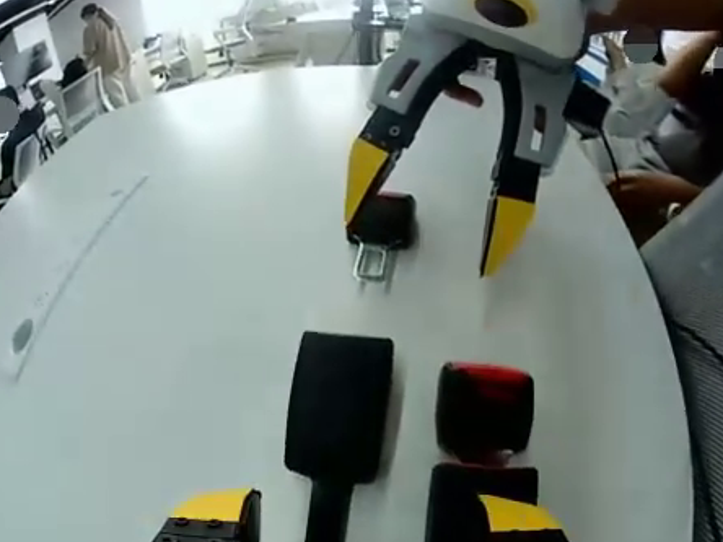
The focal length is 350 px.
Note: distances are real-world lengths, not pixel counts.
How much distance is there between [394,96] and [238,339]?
0.174 meters

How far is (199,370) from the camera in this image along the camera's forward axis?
0.638ft

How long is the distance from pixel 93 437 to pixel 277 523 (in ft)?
0.461

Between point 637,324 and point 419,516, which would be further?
point 637,324

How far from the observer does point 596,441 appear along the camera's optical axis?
157 millimetres

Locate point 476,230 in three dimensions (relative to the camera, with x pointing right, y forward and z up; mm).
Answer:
(94, 275, 36)

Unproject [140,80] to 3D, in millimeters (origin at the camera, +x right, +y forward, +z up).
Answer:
(-1999, 2379, 1888)

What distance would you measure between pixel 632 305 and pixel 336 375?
0.252 m

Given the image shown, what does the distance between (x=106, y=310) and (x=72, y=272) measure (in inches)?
3.82

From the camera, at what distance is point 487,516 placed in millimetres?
75

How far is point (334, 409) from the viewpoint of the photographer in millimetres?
151

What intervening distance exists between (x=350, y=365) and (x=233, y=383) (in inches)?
3.09

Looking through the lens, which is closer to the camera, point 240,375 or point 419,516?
point 419,516

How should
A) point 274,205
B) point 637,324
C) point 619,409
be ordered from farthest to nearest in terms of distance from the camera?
point 274,205, point 637,324, point 619,409

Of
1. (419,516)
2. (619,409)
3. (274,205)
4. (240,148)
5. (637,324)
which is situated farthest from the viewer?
(240,148)

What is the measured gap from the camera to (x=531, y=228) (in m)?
0.279

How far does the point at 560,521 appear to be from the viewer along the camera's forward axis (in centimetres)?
12.8

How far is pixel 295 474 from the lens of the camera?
0.154 m

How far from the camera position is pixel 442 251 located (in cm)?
25.7

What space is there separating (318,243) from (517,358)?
0.165 m

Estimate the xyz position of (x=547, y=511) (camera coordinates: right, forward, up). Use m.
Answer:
(0.104, 0.133, -0.126)

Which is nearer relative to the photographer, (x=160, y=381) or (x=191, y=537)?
(x=191, y=537)

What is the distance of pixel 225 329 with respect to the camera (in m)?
0.214
